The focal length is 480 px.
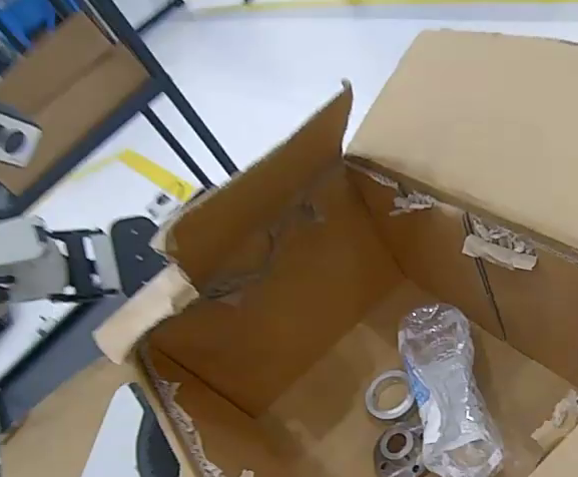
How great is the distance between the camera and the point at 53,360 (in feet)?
3.70

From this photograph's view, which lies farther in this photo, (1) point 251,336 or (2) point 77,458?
(1) point 251,336

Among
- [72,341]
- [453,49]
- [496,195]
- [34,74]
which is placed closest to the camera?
[496,195]

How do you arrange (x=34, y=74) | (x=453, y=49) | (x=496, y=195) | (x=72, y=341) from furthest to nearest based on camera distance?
(x=72, y=341) > (x=34, y=74) > (x=453, y=49) > (x=496, y=195)

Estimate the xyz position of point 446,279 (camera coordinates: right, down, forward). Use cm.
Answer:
(13.6, 3.9, 42.4)

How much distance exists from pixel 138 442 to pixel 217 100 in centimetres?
299.0

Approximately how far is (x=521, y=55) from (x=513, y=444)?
290 millimetres

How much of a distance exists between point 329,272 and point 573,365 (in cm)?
24.0

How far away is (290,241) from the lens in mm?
446

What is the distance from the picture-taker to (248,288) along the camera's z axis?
0.44 metres

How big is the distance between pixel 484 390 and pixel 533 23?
6.935ft

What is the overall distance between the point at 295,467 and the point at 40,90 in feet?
2.29

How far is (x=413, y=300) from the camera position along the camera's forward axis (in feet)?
1.60

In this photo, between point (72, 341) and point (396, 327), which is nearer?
point (396, 327)

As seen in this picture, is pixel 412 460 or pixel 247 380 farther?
pixel 247 380

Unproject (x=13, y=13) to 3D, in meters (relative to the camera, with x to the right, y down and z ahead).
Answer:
(-1.536, -1.234, 3.326)

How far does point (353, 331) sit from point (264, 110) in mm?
2180

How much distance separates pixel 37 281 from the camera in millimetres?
349

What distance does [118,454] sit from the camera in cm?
9.6

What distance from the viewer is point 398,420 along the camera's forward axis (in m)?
0.40

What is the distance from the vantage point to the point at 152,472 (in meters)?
0.09

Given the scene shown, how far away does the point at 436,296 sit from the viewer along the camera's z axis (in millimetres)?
474

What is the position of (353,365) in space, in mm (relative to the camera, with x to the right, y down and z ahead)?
(57, 130, 473)
